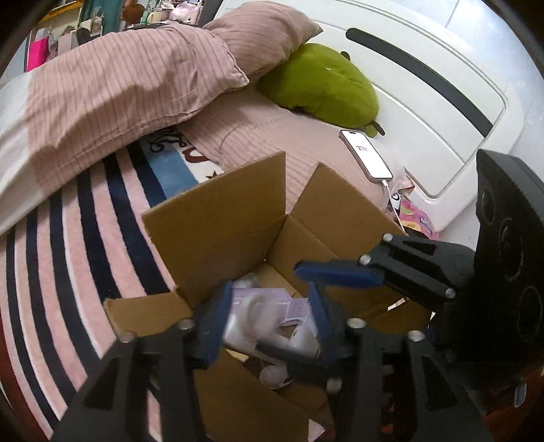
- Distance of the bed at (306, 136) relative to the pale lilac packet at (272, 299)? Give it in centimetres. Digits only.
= 33.2
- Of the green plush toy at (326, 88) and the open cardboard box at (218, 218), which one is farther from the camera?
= green plush toy
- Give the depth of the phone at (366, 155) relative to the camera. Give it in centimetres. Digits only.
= 38.0
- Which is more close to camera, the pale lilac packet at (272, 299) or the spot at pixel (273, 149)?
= pale lilac packet at (272, 299)
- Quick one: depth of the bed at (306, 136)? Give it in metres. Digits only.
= 0.398
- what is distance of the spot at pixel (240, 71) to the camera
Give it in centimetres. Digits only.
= 28.5
